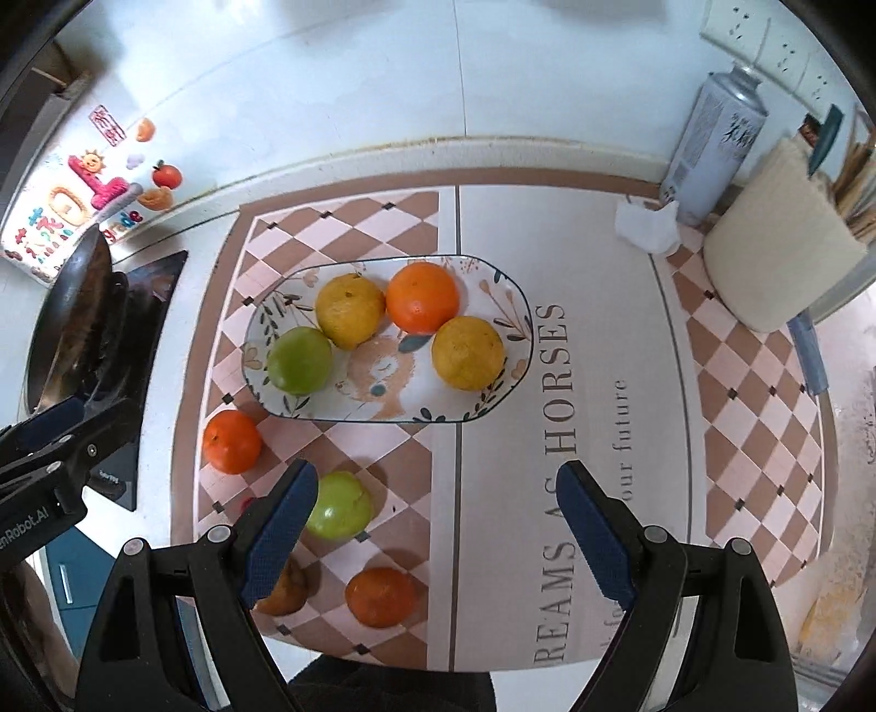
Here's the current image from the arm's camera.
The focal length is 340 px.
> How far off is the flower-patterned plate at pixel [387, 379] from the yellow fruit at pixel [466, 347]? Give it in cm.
8.7 cm
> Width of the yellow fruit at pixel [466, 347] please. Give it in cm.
5.5 cm
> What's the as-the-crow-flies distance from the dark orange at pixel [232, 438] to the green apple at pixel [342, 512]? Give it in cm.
12.5 cm
